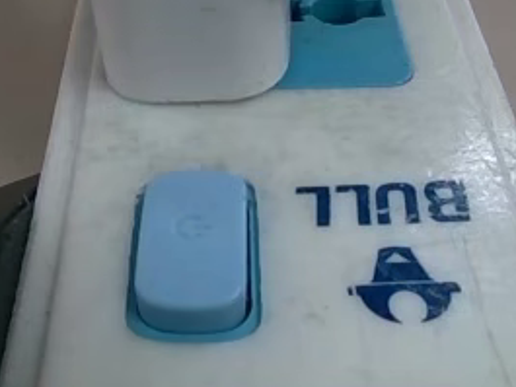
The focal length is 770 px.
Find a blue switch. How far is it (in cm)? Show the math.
Position in the image: (193, 251)
Edges: (133, 254), (254, 254)
Span in pixels = 254 - 133 = 121 px
Real span ~ 1.2 cm
Distance = focal length * real span / span in pixels = 770 * 1.2 / 121 = 7.6 cm
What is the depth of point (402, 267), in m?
0.076
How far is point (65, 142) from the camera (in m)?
0.093
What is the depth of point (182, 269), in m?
0.074
